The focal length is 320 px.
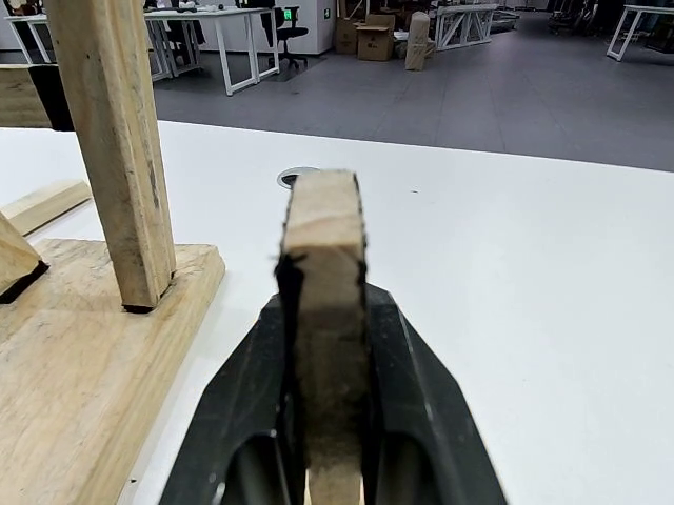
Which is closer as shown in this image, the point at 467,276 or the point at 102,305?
the point at 102,305

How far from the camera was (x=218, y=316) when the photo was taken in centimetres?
21.4

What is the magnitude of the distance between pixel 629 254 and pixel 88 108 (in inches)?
14.36

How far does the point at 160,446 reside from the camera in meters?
0.15

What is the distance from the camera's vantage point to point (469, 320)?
0.21 m

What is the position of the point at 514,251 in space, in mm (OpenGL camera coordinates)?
(148, 16, -263)

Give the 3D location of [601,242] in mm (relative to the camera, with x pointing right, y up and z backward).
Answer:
(226, 25, -271)

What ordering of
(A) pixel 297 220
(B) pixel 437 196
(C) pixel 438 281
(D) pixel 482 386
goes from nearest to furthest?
(A) pixel 297 220 → (D) pixel 482 386 → (C) pixel 438 281 → (B) pixel 437 196

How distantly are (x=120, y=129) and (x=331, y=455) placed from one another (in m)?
0.15

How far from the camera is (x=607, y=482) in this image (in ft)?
0.46

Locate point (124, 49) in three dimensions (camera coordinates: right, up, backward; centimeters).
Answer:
(-7.9, 8.4, -12.0)

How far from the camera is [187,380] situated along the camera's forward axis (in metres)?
0.18

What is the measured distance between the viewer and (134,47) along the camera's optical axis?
0.12 meters

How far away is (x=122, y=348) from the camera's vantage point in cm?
16.7

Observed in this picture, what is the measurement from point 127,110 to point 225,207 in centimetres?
18.8

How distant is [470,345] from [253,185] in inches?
10.74

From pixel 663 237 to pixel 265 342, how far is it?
14.42 inches

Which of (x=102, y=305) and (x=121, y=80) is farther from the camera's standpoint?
(x=102, y=305)

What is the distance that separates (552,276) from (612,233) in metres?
0.10

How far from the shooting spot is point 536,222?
0.29 meters

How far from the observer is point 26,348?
16.6 cm

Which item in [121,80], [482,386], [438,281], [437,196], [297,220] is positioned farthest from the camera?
[437,196]
